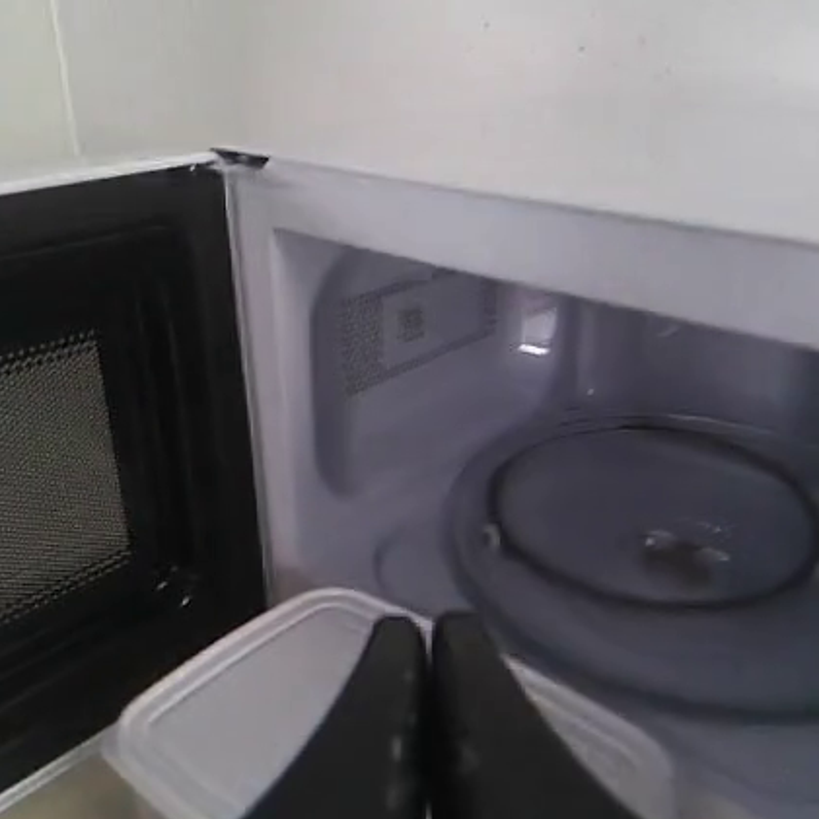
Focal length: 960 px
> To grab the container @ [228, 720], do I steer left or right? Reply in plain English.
For the container @ [228, 720], it's left.
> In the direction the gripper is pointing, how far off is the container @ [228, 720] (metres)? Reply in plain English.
0.198m or so.
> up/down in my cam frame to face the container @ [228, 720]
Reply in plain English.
Down, toward the container @ [228, 720].
